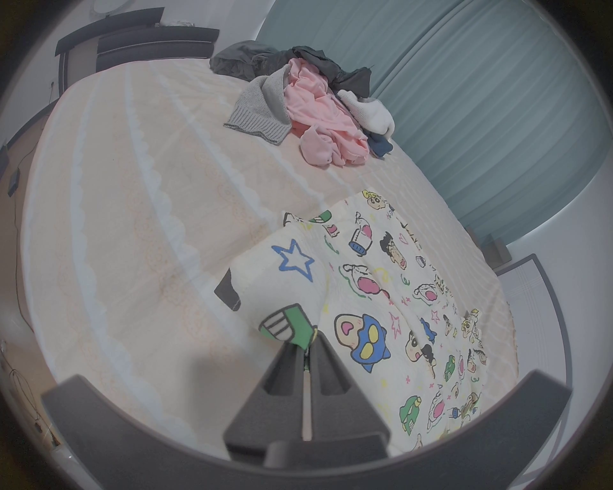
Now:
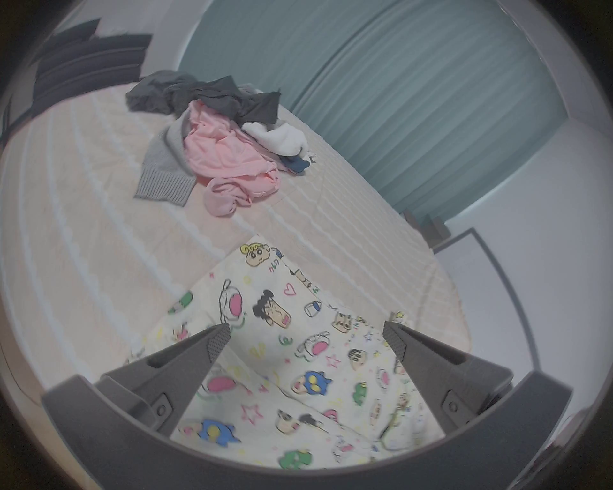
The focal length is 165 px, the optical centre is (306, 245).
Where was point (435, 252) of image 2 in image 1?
[496, 274]
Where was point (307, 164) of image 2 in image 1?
[390, 148]
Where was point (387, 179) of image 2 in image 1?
[454, 189]
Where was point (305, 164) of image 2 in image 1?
[389, 147]
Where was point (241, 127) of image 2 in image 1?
[336, 93]
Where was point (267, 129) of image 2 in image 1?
[360, 101]
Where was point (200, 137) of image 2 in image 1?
[301, 88]
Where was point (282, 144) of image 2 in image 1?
[372, 119]
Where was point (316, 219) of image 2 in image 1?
[400, 200]
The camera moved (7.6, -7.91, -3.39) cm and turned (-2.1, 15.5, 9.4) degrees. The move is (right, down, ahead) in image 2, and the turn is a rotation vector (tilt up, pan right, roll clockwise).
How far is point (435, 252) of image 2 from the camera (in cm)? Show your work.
Match in image 1: (496, 274)
Lens distortion: too large to triangulate
Depth ~ 124.2 cm
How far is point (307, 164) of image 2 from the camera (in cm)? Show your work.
Match in image 1: (390, 148)
Lens distortion: too large to triangulate
Depth ~ 46.9 cm
